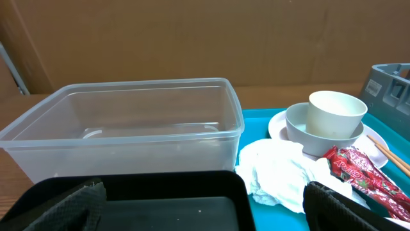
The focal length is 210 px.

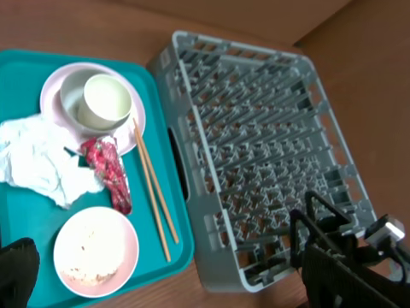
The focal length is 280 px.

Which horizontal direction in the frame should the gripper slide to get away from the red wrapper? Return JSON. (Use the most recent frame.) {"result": "right"}
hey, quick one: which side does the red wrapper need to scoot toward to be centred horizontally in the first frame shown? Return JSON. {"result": "left"}
